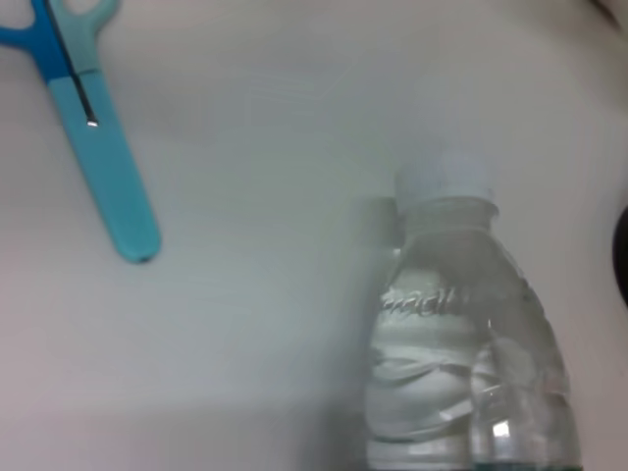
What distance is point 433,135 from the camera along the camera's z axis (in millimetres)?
242

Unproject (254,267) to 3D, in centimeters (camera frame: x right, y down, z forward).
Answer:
(-2.3, 1.1, 20.8)

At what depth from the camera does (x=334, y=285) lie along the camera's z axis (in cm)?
21.3

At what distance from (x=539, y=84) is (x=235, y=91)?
0.134 metres

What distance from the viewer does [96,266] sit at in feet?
0.642

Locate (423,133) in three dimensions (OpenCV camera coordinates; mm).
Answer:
(42, -42, 241)

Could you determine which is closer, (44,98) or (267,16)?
(44,98)

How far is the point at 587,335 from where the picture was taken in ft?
0.755

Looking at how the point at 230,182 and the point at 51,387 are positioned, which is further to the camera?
the point at 230,182

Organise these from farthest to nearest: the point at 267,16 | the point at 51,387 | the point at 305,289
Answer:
the point at 267,16
the point at 305,289
the point at 51,387

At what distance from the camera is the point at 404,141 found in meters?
0.238

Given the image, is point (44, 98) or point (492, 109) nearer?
point (44, 98)

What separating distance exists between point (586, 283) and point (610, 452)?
0.063 m

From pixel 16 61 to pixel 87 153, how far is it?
0.044 metres

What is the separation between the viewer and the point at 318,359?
20.3cm

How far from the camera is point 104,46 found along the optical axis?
22.0 centimetres

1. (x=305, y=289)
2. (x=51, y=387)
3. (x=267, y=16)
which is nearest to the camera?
(x=51, y=387)

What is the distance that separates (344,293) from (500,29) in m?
0.145

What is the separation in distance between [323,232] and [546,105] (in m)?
0.119

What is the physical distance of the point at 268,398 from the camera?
0.642 ft

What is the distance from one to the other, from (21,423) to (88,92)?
10.9 centimetres

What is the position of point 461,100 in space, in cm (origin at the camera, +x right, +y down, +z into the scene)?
(5.9, -5.7, 25.1)

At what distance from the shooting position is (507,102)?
0.256 meters
